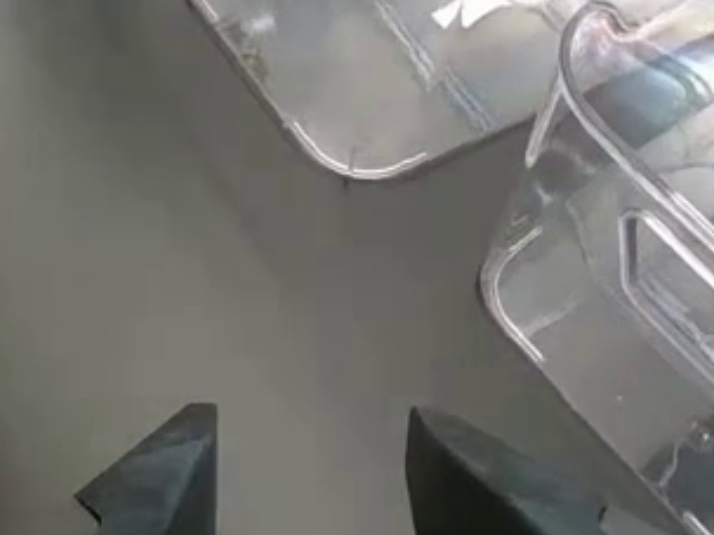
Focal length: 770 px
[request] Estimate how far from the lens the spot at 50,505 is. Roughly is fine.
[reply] 0.22 metres.
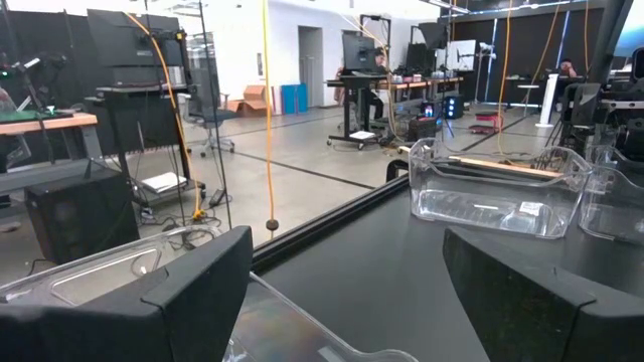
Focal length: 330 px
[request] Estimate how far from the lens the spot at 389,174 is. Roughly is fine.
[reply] 0.76 metres.
